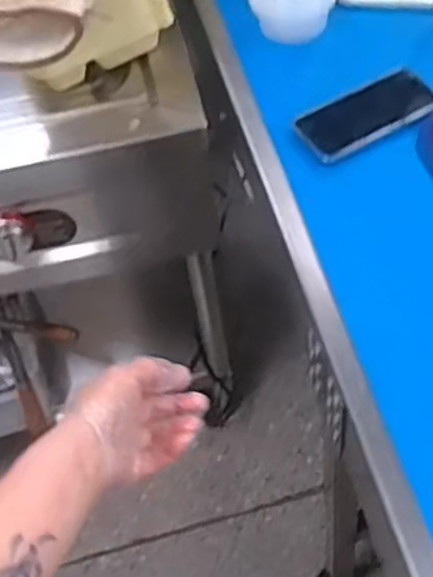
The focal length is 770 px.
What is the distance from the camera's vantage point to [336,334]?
2.325ft

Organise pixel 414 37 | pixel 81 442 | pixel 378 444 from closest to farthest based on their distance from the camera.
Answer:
pixel 81 442
pixel 378 444
pixel 414 37

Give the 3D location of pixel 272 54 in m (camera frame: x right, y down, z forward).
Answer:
(0.070, -0.277, 0.965)

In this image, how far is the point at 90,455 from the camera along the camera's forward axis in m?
0.457

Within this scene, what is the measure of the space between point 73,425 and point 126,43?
0.633 metres

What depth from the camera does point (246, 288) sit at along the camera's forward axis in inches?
62.47

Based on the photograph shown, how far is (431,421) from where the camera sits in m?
0.764

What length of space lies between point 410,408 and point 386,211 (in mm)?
205

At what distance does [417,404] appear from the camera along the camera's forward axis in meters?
0.769

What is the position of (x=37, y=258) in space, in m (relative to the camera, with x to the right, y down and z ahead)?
(-0.238, -0.036, 1.074)

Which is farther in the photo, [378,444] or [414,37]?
[414,37]

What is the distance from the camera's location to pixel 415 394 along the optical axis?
771mm

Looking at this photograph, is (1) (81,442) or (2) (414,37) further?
(2) (414,37)

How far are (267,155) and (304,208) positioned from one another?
82mm

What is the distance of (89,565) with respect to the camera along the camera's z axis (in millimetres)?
1376

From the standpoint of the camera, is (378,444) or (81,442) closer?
(81,442)

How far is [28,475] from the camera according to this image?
0.437 meters

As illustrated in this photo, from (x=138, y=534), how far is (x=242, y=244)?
61.2 cm

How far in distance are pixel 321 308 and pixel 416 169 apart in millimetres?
194

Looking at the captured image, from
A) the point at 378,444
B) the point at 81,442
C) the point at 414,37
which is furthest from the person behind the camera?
the point at 414,37

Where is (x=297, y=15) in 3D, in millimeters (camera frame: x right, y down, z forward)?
(98, -319, 952)

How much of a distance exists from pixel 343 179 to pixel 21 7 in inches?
14.62

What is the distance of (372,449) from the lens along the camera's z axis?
2.093ft
